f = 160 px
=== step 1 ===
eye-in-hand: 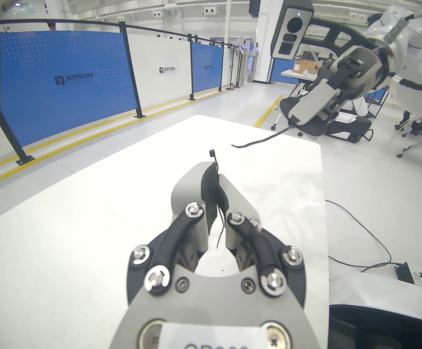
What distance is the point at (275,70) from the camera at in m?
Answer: around 4.70 m
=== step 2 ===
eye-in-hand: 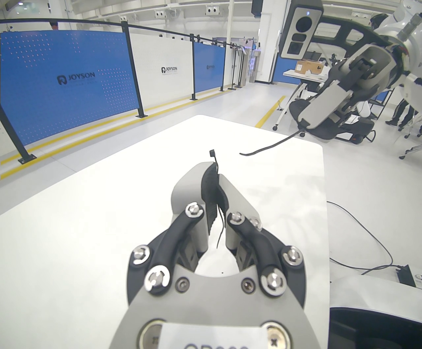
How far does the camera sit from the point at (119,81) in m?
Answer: around 1.90 m
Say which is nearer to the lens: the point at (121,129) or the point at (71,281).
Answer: the point at (71,281)
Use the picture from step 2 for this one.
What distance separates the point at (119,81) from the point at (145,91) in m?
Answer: around 0.42 m
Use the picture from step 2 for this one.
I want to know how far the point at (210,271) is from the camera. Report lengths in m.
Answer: around 0.24 m
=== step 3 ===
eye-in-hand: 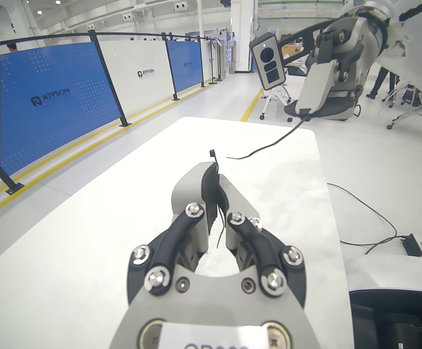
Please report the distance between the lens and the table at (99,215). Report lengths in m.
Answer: around 0.34 m
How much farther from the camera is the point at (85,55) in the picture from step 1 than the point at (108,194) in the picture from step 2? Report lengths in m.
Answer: 1.14 m
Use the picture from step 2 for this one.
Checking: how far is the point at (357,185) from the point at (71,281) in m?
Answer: around 1.93 m
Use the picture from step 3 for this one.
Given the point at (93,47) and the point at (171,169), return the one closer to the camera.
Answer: the point at (171,169)
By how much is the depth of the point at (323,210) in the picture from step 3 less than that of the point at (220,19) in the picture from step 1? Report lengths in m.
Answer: 3.96 m
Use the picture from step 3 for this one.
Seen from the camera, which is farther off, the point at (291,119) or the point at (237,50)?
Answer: the point at (237,50)
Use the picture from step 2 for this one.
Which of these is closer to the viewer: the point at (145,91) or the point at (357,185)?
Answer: the point at (357,185)
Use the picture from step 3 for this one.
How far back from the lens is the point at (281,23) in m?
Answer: around 4.10 m
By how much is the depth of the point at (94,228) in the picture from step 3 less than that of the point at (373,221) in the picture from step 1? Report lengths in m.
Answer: 0.77 m
